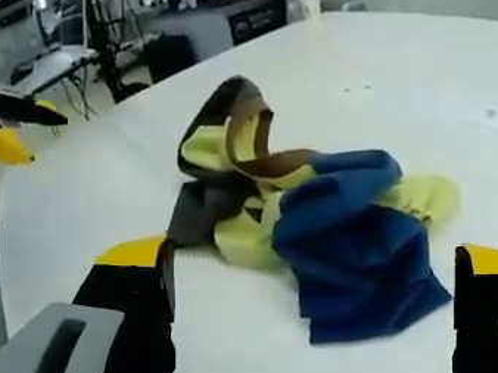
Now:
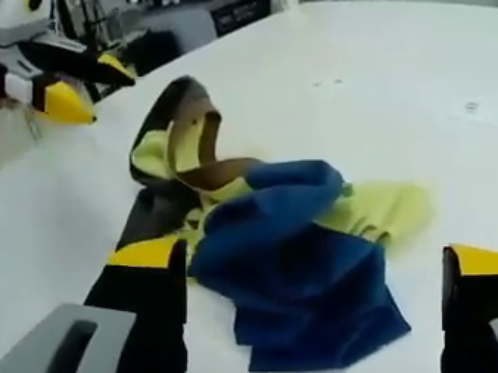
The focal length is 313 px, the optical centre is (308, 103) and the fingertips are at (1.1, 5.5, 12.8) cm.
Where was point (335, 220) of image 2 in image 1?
[389, 202]
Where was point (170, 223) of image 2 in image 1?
[226, 212]
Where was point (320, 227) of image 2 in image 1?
[379, 206]
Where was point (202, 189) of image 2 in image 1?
[263, 177]
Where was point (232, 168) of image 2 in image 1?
[292, 158]
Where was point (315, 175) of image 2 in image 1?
[375, 162]
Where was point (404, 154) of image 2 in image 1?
[431, 155]
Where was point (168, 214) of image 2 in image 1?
[224, 204]
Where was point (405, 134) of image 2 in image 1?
[431, 138]
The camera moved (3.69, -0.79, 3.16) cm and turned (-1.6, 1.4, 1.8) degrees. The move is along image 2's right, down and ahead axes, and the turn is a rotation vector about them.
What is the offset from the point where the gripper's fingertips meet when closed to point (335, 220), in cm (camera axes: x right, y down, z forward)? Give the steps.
Match in image 1: (389, 202)
Lens distortion: too large to triangulate
Estimated depth ≈ 19.2 cm
Right of the camera ≈ 1.7 cm
Down from the camera ≈ 7.5 cm
Offset = (right, down, depth) - fingertips = (1.7, 7.5, 19.2) - (1.1, 5.5, 12.8) = (0.6, 2.0, 6.4) cm
Would the fingertips close on that exact spot? no
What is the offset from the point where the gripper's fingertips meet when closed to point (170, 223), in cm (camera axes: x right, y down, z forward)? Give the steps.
Match in image 1: (226, 212)
Lens distortion: too large to triangulate
Estimated depth ≈ 21.6 cm
Right of the camera ≈ -10.9 cm
Down from the camera ≈ 9.4 cm
Offset = (right, down, depth) - fingertips = (-10.9, 9.4, 21.6) - (1.1, 5.5, 12.8) = (-12.0, 3.9, 8.8) cm
Would the fingertips close on that exact spot? no
